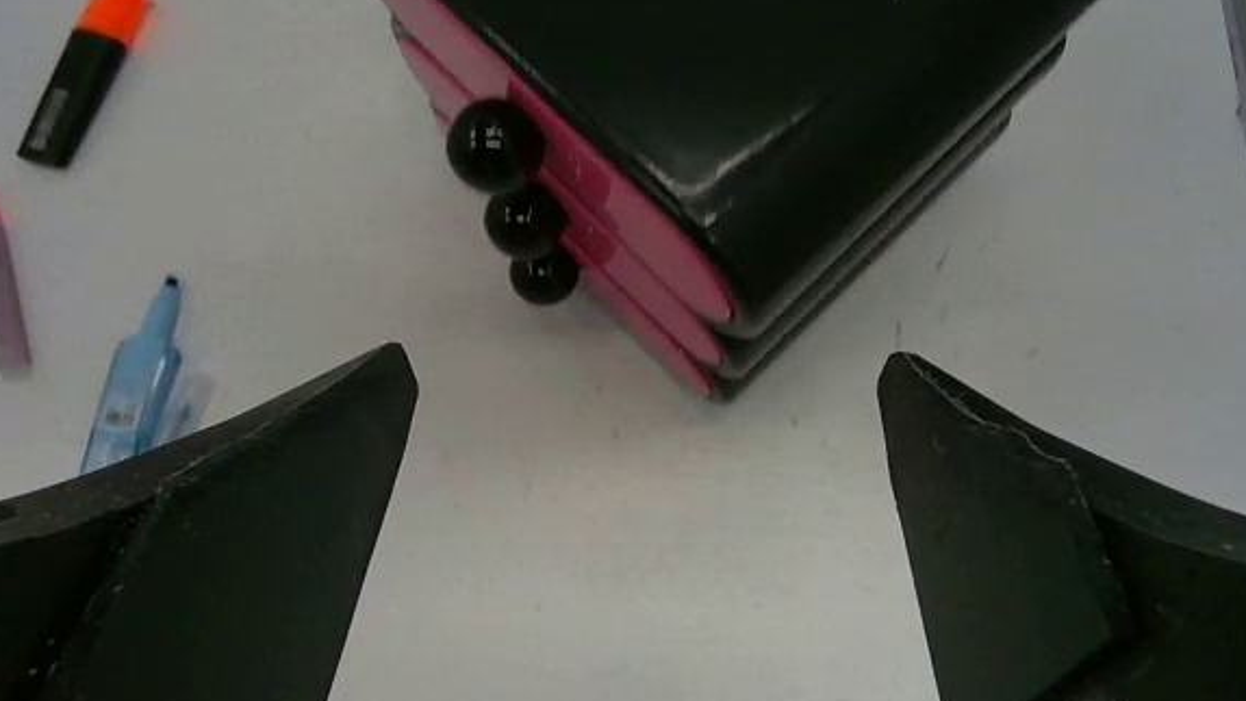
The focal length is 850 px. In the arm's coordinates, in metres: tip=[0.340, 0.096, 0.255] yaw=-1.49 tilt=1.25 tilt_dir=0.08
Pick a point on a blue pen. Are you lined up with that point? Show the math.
Blue pen: pixel (146, 361)
Spot straight below the gripper: (668, 509)
Gap right in the image ≈ -0.239 m
Gap up in the image ≈ 0.060 m
Image right, in the arm's axes = (cos(yaw), sin(yaw)) = (cos(-1.49), sin(-1.49)) = (0.081, -0.997)
Image up, in the arm's axes = (-sin(yaw), cos(yaw)) = (0.997, 0.081)
Move = gap right * image right + gap up * image up = -0.239 * (0.081, -0.997) + 0.060 * (0.997, 0.081) = (0.040, 0.243) m
Goal = tip + move = (0.340, 0.096) + (0.040, 0.243) = (0.380, 0.339) m
Distance to move = sqrt(0.040^2 + 0.243^2) = 0.246 m
Lined up (within 0.02 m)? 0.246 >= 0.02, so no
